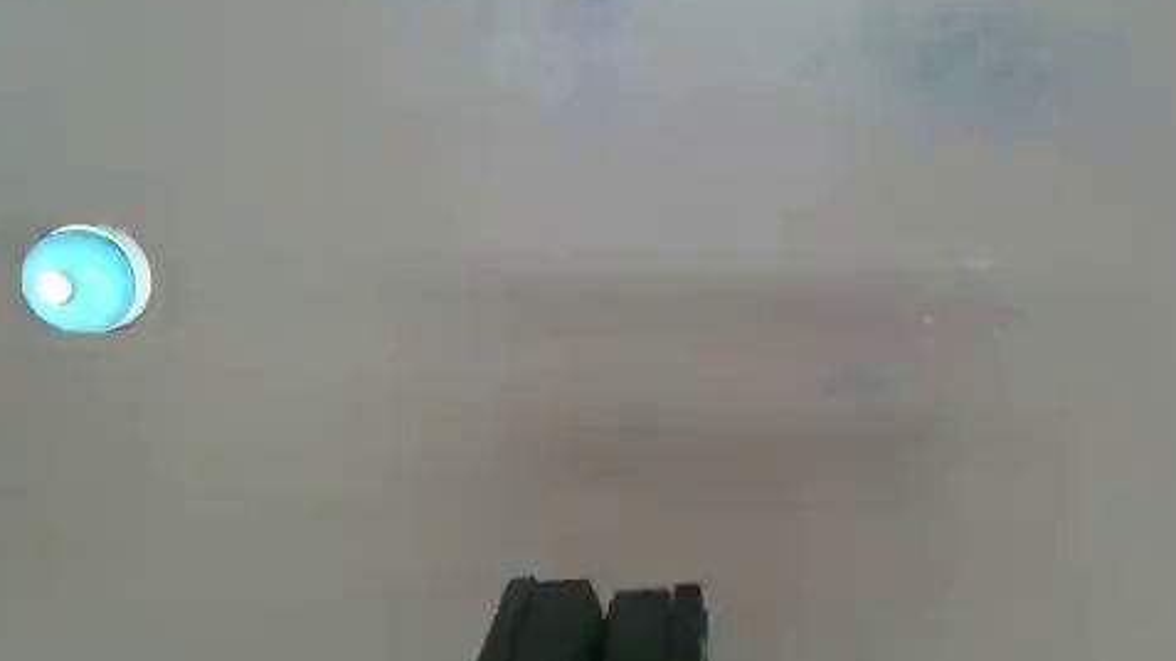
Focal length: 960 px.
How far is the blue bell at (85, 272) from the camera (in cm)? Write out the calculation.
Real size ~ 6.0 cm
Endpoints: (85, 225), (85, 331)
Size in pixels = 331 - 225 = 106 px
Depth = focal length * real size / size in pixels = 960 * 6.0 / 106 = 54.3 cm
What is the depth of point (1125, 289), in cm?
55.5
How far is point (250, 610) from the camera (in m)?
0.611
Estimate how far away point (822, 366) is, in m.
0.568
